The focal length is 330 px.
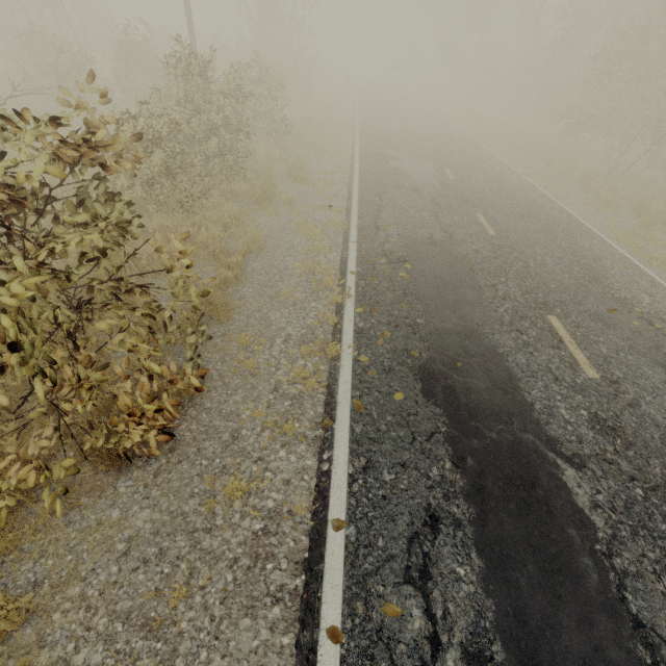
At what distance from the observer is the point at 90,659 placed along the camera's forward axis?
2.48m

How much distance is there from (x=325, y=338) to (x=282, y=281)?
1.90 m

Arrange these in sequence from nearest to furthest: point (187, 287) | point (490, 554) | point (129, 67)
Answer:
point (490, 554), point (187, 287), point (129, 67)

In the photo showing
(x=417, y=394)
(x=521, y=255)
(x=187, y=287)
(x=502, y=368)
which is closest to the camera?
(x=187, y=287)

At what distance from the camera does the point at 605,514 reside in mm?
3367

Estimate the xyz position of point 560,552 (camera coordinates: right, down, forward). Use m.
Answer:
(2.10, 2.02, 3.08)

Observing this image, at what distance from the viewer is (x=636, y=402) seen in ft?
15.0

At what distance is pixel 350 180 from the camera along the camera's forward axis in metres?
11.9

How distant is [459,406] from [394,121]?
924 inches

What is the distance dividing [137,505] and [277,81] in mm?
16727

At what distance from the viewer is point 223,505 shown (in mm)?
3377

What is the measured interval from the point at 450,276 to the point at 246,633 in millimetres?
6314

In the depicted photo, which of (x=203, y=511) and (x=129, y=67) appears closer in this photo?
(x=203, y=511)

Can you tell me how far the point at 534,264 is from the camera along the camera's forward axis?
756 centimetres

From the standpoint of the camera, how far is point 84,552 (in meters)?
2.98

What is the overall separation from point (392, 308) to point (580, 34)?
27678 millimetres

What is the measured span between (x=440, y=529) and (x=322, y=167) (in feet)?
43.2

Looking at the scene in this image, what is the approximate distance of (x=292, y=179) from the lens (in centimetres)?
1166

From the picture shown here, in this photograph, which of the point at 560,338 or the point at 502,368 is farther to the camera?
the point at 560,338

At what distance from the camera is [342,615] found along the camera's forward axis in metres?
2.67

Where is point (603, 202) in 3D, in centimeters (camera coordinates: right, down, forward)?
(1011, -489, 1246)

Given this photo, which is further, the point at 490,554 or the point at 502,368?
the point at 502,368

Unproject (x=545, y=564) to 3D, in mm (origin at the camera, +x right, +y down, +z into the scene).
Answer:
(1915, 2083, 2996)
